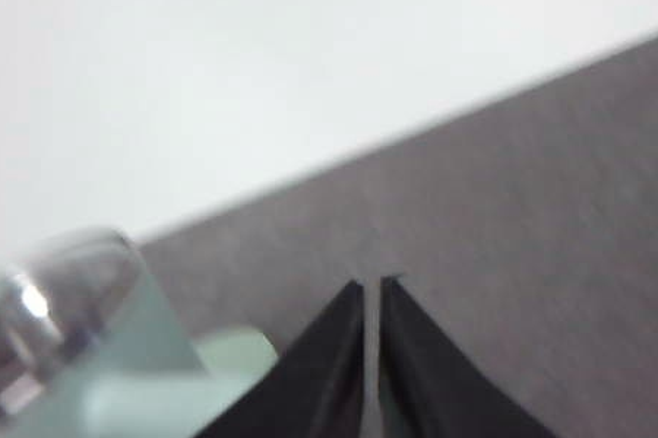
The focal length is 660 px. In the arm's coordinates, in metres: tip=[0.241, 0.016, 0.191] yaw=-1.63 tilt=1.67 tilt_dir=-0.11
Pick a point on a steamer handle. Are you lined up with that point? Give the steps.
Steamer handle: pixel (160, 409)
Spot straight below the gripper: below the image
Gap right in the image ≈ -0.111 m
Gap up in the image ≈ 0.097 m
Image right, in the arm's axes = (cos(yaw), sin(yaw)) = (cos(-1.63), sin(-1.63)) = (-0.059, -0.998)
Image up, in the arm's axes = (-sin(yaw), cos(yaw)) = (0.998, -0.059)
Move = gap right × image right + gap up × image up = -0.111 × (-0.059, -0.998) + 0.097 × (0.998, -0.059) = (0.103, 0.105) m
New position = tip + move = (0.241, 0.016) + (0.103, 0.105) = (0.344, 0.121) m
Distance to move = √(0.103² + 0.105²) = 0.147 m
Lined up (within 0.02 m)? 0.147 ≥ 0.02, so no
